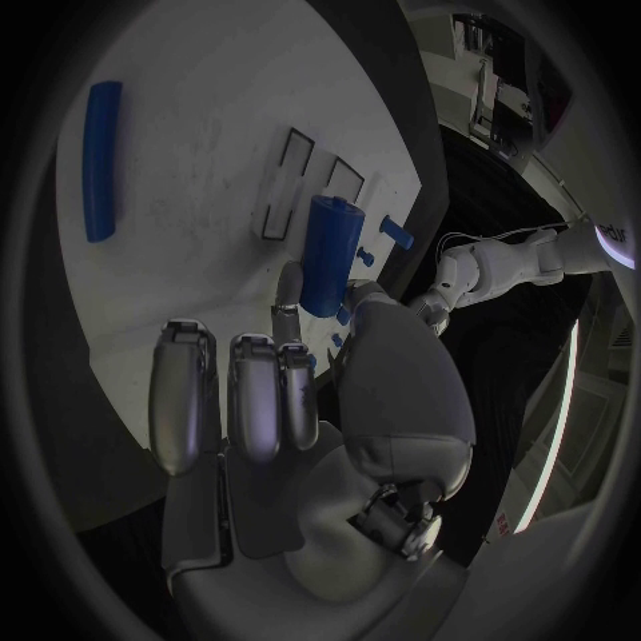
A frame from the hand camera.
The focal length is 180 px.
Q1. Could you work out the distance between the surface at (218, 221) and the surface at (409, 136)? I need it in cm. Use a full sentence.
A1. As the crow flies, the surface at (218, 221) to the surface at (409, 136) is 23 centimeters.

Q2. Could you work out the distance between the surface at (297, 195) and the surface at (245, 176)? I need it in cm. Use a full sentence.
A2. As the crow flies, the surface at (297, 195) to the surface at (245, 176) is 4 centimeters.

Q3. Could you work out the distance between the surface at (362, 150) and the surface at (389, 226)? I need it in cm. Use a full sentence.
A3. As the crow flies, the surface at (362, 150) to the surface at (389, 226) is 9 centimeters.

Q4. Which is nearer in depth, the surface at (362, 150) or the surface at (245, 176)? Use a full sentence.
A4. In this photo, of the surface at (362, 150) and the surface at (245, 176), the one closer to the camera is the surface at (245, 176).

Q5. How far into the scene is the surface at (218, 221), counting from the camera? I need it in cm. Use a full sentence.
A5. The distance between the lens and the surface at (218, 221) is 9 centimeters.

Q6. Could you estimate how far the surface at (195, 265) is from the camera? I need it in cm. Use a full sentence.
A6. The depth at the surface at (195, 265) is 10 centimeters.

